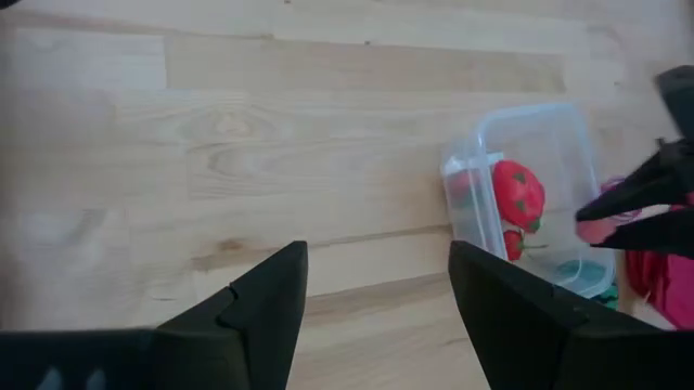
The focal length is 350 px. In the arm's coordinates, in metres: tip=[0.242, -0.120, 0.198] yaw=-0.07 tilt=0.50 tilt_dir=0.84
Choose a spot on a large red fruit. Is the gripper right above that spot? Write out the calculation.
Large red fruit: at (518, 190)
Spot straight below the gripper: (286, 228)
Gap right in the picture ≈ 0.216 m
Gap up in the picture ≈ 0.036 m
Picture right, in the arm's axes = (cos(yaw), sin(yaw)) = (cos(-0.07), sin(-0.07)) = (0.998, -0.070)
Picture up, in the arm's axes = (-sin(yaw), cos(yaw)) = (0.070, 0.998)
Move = gap right * picture right + gap up * picture up = 0.216 * (0.998, -0.070) + 0.036 * (0.070, 0.998) = (0.218, 0.021) m
Goal = tip + move = (0.242, -0.120) + (0.218, 0.021) = (0.460, -0.099) m
Distance to move = sqrt(0.218^2 + 0.021^2) = 0.219 m
Lined up (within 0.02 m)? 0.219 >= 0.02, so no
